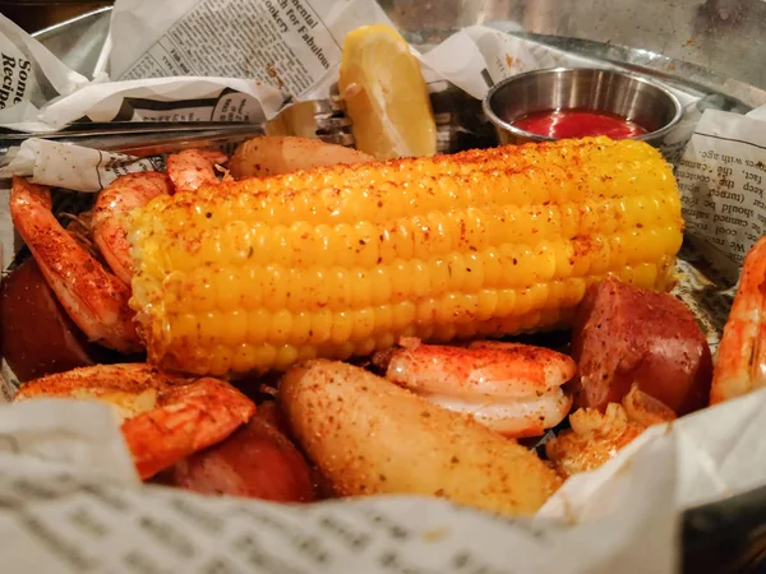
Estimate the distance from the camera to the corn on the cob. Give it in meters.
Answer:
0.279 m
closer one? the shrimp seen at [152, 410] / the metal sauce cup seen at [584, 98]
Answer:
The shrimp
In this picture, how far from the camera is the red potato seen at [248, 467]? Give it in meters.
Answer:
0.239 m
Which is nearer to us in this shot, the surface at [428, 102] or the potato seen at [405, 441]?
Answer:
The potato seen at [405, 441]
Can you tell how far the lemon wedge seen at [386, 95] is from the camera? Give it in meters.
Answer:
0.375 m
